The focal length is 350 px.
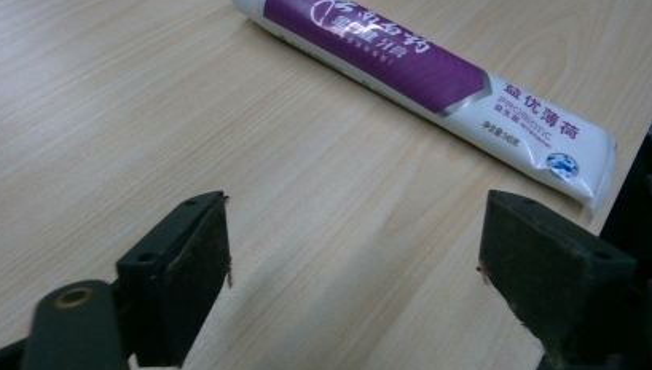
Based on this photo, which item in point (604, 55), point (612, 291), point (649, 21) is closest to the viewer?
point (612, 291)

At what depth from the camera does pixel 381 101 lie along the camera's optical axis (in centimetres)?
17.2

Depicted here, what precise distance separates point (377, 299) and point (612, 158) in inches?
4.92

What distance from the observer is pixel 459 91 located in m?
0.151

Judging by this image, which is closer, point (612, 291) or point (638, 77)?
point (612, 291)

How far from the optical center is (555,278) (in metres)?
0.068

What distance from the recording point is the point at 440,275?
12.9cm

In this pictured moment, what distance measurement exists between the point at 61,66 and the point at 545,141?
22.9cm

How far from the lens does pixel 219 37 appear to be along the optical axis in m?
0.188

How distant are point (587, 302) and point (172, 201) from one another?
0.132 m

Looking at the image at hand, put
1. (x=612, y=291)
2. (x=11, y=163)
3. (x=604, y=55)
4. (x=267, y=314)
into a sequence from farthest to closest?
(x=604, y=55) > (x=11, y=163) > (x=267, y=314) > (x=612, y=291)

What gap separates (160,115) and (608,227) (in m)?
0.201

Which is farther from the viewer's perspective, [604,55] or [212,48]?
[604,55]

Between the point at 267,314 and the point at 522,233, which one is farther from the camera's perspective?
the point at 267,314

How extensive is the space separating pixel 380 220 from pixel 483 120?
63mm

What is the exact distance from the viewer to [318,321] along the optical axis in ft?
0.386

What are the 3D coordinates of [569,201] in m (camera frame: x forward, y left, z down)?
(0.149, -0.106, 0.007)

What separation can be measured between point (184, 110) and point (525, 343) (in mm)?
167

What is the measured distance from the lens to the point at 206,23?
19.3 cm

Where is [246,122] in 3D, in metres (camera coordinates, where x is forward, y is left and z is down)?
(0.159, 0.037, -0.029)

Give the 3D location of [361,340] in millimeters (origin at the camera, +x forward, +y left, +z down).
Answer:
(115, -12, 52)

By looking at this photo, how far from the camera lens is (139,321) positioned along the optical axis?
6.4 cm

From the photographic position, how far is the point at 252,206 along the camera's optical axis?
13.8cm
